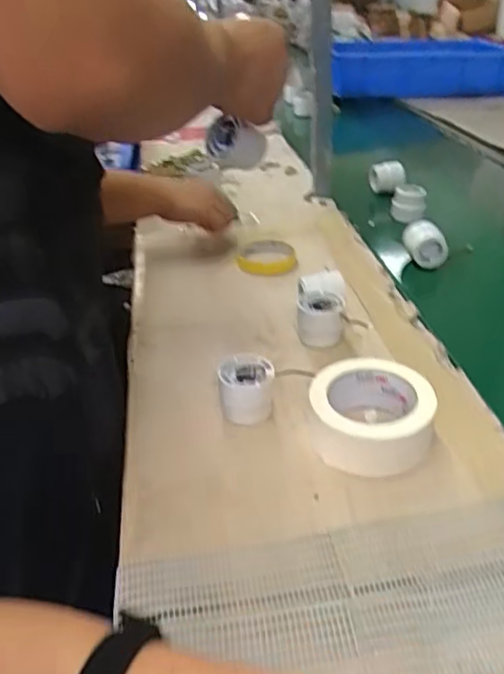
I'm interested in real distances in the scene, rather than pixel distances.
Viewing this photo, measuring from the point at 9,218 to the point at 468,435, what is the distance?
42.6cm

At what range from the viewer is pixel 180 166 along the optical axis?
124.5 centimetres

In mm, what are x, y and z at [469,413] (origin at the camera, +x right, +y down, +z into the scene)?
(208, 73, 582)

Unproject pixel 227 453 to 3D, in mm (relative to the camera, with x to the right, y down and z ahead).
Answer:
(-22, 105, 552)

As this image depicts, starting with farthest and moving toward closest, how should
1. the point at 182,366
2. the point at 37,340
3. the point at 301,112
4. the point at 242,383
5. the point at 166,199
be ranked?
1. the point at 301,112
2. the point at 166,199
3. the point at 182,366
4. the point at 242,383
5. the point at 37,340

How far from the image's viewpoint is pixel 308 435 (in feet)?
1.878

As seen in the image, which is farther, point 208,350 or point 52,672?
point 208,350

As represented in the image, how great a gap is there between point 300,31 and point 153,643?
9.067 ft

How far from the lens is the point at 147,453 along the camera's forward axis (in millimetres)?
556

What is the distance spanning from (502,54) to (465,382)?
143.6cm

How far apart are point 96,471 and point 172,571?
107 millimetres

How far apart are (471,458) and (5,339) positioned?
1.287 feet

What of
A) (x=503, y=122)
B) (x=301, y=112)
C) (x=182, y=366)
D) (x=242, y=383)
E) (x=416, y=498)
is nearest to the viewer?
(x=416, y=498)

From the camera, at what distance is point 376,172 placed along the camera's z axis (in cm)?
109.3

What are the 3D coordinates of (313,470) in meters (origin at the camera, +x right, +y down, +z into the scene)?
(0.053, 0.116, 0.533)

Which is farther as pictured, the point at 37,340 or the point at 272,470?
the point at 272,470

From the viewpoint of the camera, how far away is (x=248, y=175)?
1.205 metres

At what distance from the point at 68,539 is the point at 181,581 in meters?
0.143

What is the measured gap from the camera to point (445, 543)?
459 millimetres

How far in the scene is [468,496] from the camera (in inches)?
19.50

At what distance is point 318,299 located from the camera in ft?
2.304

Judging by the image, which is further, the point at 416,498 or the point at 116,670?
the point at 416,498

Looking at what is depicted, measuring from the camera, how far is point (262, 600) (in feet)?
1.399
